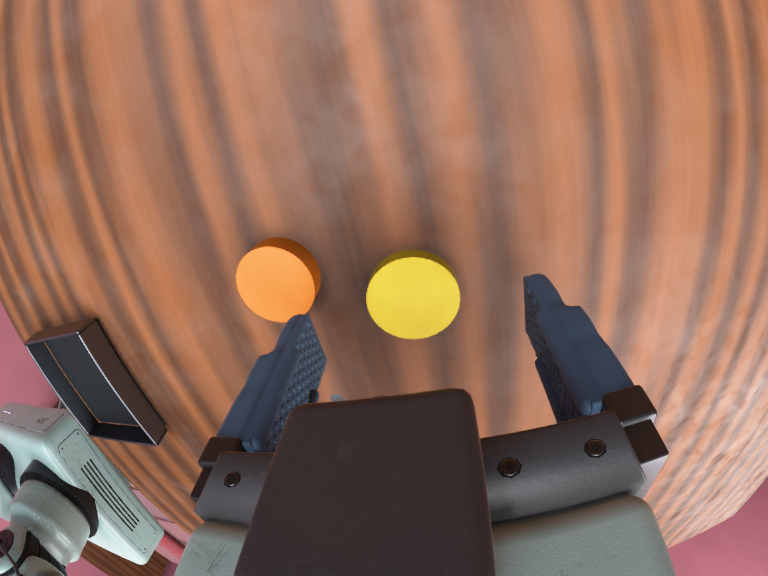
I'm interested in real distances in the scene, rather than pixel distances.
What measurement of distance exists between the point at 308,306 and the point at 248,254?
1.62 inches

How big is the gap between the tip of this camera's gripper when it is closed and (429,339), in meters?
0.050

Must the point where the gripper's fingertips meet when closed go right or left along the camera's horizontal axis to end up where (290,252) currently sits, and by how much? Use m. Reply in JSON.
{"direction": "left", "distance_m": 0.061}

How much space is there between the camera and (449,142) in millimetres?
153

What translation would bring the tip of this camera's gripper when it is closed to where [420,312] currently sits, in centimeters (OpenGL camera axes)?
(0.4, 0.2, -2.7)

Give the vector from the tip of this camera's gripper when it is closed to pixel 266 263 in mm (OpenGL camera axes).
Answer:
(-75, 27, -16)

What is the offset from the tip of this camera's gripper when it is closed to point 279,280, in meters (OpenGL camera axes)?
(-0.069, 0.019, -0.020)

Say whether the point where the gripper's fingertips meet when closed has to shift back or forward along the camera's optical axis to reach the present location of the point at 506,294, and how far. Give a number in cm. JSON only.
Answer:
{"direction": "forward", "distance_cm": 3.0}

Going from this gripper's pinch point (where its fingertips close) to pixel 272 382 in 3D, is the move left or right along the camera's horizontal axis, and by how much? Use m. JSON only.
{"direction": "left", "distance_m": 0.054}

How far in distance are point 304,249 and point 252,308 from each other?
44 millimetres

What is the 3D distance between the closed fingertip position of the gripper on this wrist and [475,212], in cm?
6.0

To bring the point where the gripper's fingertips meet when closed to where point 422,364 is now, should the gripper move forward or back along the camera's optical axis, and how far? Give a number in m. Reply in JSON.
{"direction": "forward", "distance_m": 0.056}

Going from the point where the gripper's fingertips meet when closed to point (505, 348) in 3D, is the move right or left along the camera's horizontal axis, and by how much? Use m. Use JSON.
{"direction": "right", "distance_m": 0.057}

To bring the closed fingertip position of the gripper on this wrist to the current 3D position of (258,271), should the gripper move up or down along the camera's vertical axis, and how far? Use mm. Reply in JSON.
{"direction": "up", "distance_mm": 24}

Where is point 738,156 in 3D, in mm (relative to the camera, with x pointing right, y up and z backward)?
(218, 81, -130)

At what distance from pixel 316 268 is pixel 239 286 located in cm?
4.3

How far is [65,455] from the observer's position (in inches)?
13.09

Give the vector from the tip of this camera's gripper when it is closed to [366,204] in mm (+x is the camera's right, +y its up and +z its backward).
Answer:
(-24, 56, -13)

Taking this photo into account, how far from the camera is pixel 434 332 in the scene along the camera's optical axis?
0.189m

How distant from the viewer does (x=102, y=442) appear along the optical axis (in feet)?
1.058
